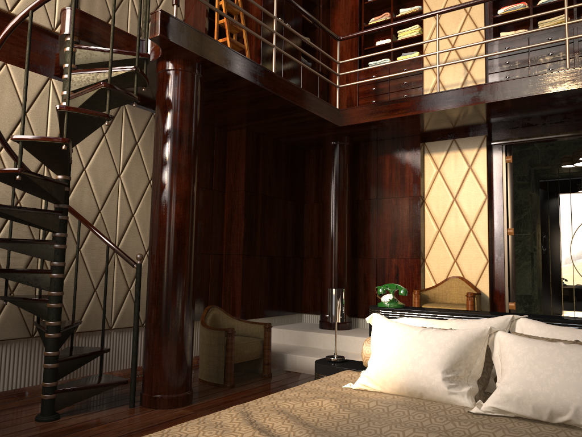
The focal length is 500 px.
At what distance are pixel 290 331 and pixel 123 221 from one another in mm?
1916

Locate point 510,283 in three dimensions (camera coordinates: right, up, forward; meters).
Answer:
(2.01, -0.59, 4.63)

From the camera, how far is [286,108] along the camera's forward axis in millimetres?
4240

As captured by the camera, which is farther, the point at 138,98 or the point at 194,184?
the point at 194,184

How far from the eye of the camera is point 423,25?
516 centimetres

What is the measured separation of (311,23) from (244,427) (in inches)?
199

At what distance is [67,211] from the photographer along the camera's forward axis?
2931 mm

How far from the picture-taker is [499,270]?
466cm

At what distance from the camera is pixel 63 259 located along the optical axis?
2900 millimetres

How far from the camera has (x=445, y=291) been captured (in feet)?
15.2

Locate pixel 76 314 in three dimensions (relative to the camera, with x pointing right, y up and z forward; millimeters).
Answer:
(-1524, -684, 3580)

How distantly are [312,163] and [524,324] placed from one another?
3707 millimetres

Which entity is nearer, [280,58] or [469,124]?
[469,124]

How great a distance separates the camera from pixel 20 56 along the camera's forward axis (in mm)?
3421

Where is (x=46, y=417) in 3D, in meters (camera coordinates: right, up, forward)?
(-1.34, -1.09, 2.77)

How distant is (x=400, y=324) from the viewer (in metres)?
2.06

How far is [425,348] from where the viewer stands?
1.90 metres

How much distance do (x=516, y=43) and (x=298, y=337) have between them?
135 inches

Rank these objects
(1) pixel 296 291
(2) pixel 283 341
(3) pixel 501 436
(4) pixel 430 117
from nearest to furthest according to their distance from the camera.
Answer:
(3) pixel 501 436, (4) pixel 430 117, (2) pixel 283 341, (1) pixel 296 291

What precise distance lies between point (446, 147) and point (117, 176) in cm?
305

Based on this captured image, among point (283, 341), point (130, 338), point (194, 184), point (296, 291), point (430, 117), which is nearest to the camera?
point (194, 184)

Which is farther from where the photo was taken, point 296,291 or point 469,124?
point 296,291

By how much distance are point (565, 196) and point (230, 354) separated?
179 inches
